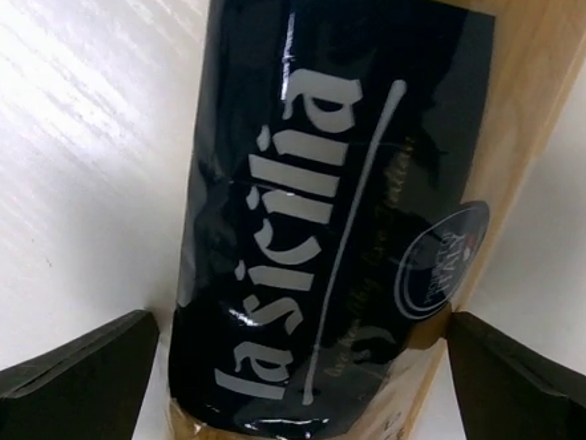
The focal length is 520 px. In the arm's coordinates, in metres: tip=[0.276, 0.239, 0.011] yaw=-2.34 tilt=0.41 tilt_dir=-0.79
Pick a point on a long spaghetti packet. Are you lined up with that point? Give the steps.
Long spaghetti packet: at (386, 79)
Spot straight below the gripper: (299, 322)
Offset right in the picture ≈ 0.017 m
Offset up in the picture ≈ 0.072 m
Picture right, in the arm's axes = (cos(yaw), sin(yaw)) = (cos(-2.34), sin(-2.34)) = (-0.696, -0.718)
Picture up, in the arm's axes = (-sin(yaw), cos(yaw)) = (0.718, -0.696)
Move = offset right × picture right + offset up × picture up = 0.017 × (-0.696, -0.718) + 0.072 × (0.718, -0.696) = (0.040, -0.062) m
New position = tip + move = (0.276, 0.239) + (0.040, -0.062) = (0.316, 0.177) m
Distance to move = √(0.040² + (-0.062)²) = 0.074 m
Lined up (within 0.02 m)? 0.074 ≥ 0.02, so no
